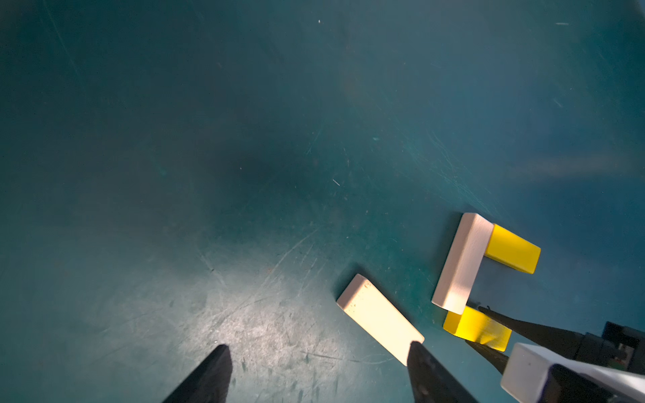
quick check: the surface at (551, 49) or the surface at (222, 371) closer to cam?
surface at (222, 371)
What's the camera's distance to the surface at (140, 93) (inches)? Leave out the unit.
4.7
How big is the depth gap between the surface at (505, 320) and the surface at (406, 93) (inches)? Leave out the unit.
1.6
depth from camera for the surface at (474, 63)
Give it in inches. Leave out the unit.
8.0
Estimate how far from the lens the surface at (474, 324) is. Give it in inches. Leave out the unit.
8.6
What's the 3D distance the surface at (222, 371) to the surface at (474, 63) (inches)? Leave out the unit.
10.9
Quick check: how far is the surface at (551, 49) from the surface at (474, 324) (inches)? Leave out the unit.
11.1
